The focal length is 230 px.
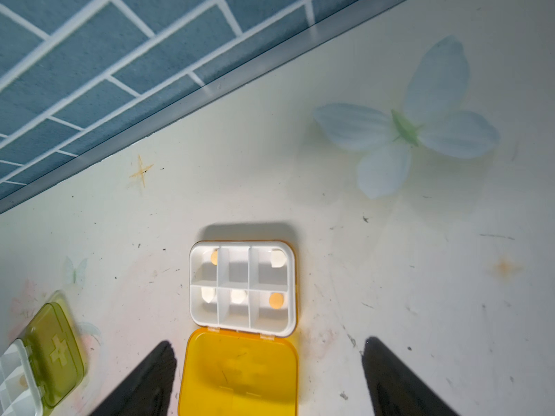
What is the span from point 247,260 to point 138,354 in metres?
0.155

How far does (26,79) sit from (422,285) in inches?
14.65

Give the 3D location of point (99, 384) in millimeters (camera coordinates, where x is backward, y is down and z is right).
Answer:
(-241, 182, -197)

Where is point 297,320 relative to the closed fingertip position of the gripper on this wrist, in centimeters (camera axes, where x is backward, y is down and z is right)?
(-8.9, 2.9, 2.1)

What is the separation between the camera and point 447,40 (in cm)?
18.2

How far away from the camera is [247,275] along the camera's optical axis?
0.202 m

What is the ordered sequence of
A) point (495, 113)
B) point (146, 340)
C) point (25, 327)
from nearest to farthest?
1. point (495, 113)
2. point (146, 340)
3. point (25, 327)

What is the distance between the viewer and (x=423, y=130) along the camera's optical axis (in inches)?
7.06

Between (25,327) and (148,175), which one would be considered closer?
(148,175)

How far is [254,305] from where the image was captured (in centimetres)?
19.5

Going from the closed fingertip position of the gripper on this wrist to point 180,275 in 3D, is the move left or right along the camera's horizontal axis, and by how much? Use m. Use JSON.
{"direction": "left", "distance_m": 0.092}

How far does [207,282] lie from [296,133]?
147 millimetres

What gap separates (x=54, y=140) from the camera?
0.281 meters

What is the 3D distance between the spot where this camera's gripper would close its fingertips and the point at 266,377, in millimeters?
121

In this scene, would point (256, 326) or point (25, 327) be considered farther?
point (25, 327)

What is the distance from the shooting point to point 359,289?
0.179 meters

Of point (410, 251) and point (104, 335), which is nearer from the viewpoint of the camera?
point (410, 251)

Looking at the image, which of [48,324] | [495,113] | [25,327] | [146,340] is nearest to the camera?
[495,113]

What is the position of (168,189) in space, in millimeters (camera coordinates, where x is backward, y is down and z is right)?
(-241, -18, -116)

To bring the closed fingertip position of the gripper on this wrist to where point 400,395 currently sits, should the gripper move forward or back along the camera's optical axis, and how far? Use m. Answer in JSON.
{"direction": "back", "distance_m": 0.024}

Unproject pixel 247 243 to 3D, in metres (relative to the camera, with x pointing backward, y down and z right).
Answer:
(-0.196, 0.029, -0.025)

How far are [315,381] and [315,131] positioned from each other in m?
0.187

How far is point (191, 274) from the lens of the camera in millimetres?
208

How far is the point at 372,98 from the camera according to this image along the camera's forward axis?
19.2 centimetres

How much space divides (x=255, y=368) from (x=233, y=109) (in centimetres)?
21.9

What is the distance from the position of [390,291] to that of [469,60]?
0.162 metres

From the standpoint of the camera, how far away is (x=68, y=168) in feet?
0.981
